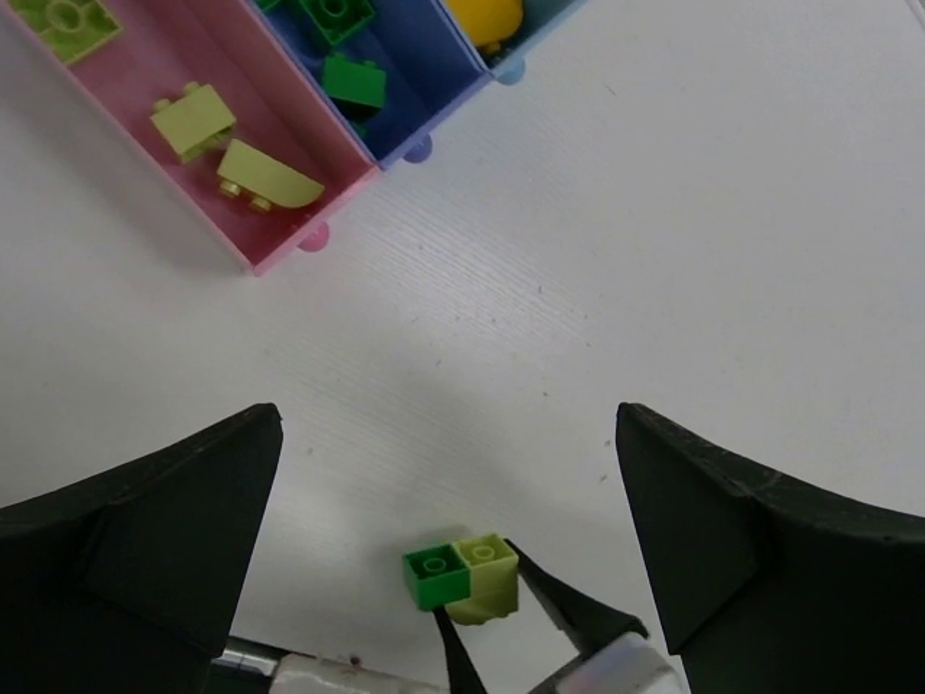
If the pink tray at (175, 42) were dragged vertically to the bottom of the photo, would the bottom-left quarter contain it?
yes

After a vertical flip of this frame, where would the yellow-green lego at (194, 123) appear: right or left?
left

